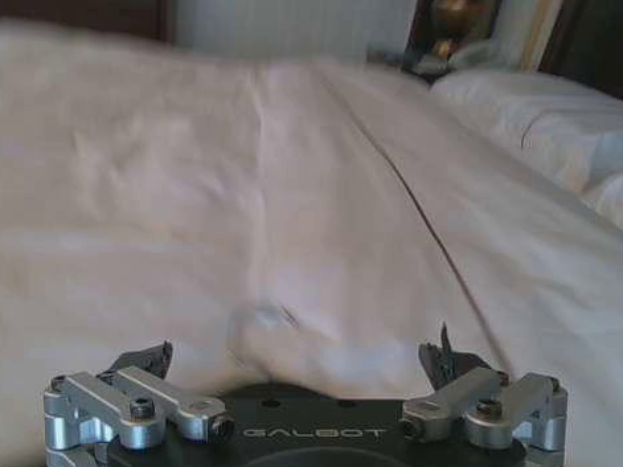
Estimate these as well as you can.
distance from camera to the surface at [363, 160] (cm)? about 73.9 cm
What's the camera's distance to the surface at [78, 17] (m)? about 2.800 m
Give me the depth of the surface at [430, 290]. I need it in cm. about 47.0 cm
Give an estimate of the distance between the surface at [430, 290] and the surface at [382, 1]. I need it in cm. about 339.8 cm
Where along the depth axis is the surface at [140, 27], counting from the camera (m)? about 2.864 m
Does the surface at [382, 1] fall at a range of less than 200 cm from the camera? no
